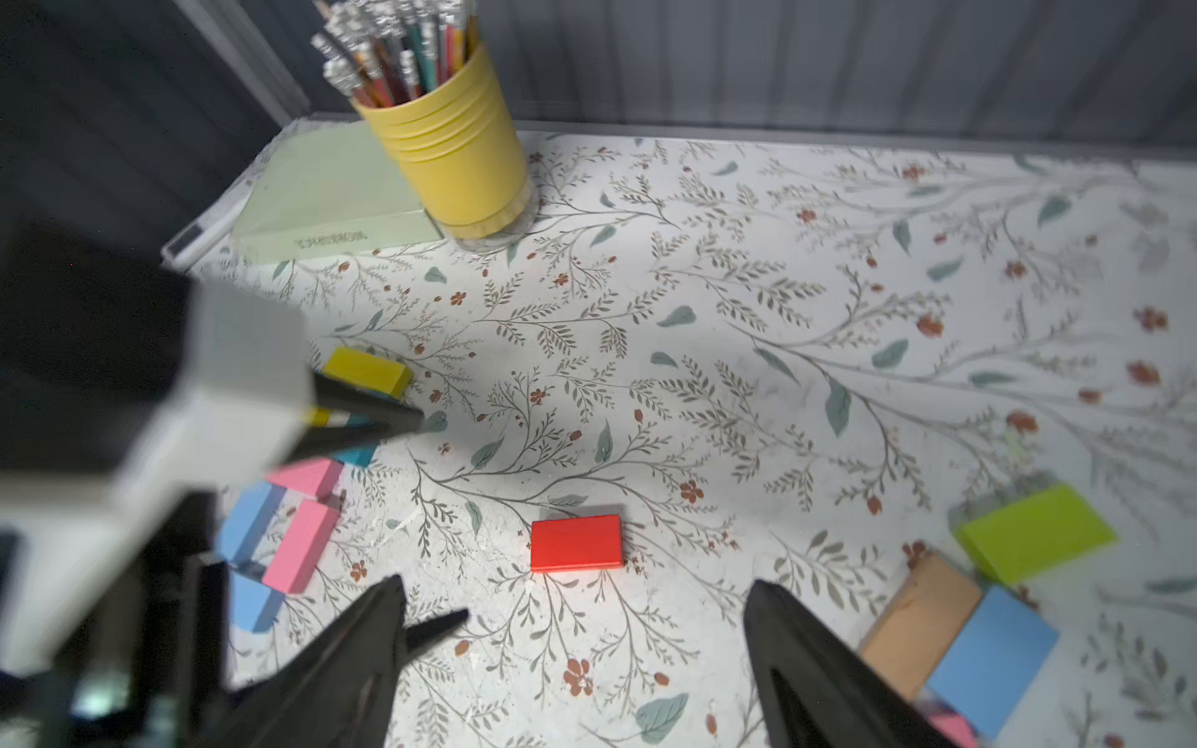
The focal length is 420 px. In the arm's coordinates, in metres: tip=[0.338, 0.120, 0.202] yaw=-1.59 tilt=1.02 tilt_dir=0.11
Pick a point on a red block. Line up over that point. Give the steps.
Red block: at (580, 543)
Spot straight below the gripper: (650, 627)
Gap right in the picture ≈ -0.042 m
Gap up in the picture ≈ 0.043 m
Picture right, in the arm's axes = (cos(yaw), sin(yaw)) = (cos(-1.59), sin(-1.59)) = (-0.019, -1.000)
Picture up, in the arm's axes = (-sin(yaw), cos(yaw)) = (1.000, -0.019)
Move = gap right × picture right + gap up × picture up = -0.042 × (-0.019, -1.000) + 0.043 × (1.000, -0.019) = (0.044, 0.041) m
New position = tip + move = (0.338, 0.120) + (0.044, 0.041) = (0.382, 0.161) m
Distance to move = √(0.044² + 0.041²) = 0.060 m
Lined up already (within 0.02 m)? 0.060 ≥ 0.02, so no
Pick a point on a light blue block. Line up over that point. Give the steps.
Light blue block: at (991, 663)
Spot straight below the gripper: (650, 627)
Gap right in the picture ≈ 0.163 m
Gap up in the picture ≈ -0.014 m
Picture right, in the arm's axes = (cos(yaw), sin(yaw)) = (cos(-1.59), sin(-1.59)) = (-0.019, -1.000)
Picture up, in the arm's axes = (-sin(yaw), cos(yaw)) = (1.000, -0.019)
Move = gap right × picture right + gap up × picture up = 0.163 × (-0.019, -1.000) + (-0.014) × (1.000, -0.019) = (-0.017, -0.163) m
New position = tip + move = (0.338, 0.120) + (-0.017, -0.163) = (0.321, -0.043) m
Distance to move = √((-0.017)² + (-0.163)²) = 0.164 m
Lined up already (within 0.02 m)? 0.164 ≥ 0.02, so no
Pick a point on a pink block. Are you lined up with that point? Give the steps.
Pink block: at (293, 567)
Spot straight below the gripper: (650, 627)
Gap right in the picture ≈ -0.263 m
Gap up in the picture ≈ 0.035 m
Picture right, in the arm's axes = (cos(yaw), sin(yaw)) = (cos(-1.59), sin(-1.59)) = (-0.019, -1.000)
Picture up, in the arm's axes = (-sin(yaw), cos(yaw)) = (1.000, -0.019)
Move = gap right × picture right + gap up × picture up = -0.263 × (-0.019, -1.000) + 0.035 × (1.000, -0.019) = (0.040, 0.262) m
New position = tip + move = (0.338, 0.120) + (0.040, 0.262) = (0.378, 0.382) m
Distance to move = √(0.040² + 0.262²) = 0.265 m
Lined up (within 0.02 m)? 0.265 ≥ 0.02, so no
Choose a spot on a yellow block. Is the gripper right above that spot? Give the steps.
Yellow block: at (355, 367)
Spot straight below the gripper: (650, 627)
Gap right in the picture ≈ -0.258 m
Gap up in the picture ≈ 0.195 m
Picture right, in the arm's axes = (cos(yaw), sin(yaw)) = (cos(-1.59), sin(-1.59)) = (-0.019, -1.000)
Picture up, in the arm's axes = (-sin(yaw), cos(yaw)) = (1.000, -0.019)
Move = gap right × picture right + gap up × picture up = -0.258 × (-0.019, -1.000) + 0.195 × (1.000, -0.019) = (0.200, 0.254) m
New position = tip + move = (0.338, 0.120) + (0.200, 0.254) = (0.538, 0.374) m
Distance to move = √(0.200² + 0.254²) = 0.323 m
Lined up (within 0.02 m)? 0.323 ≥ 0.02, so no
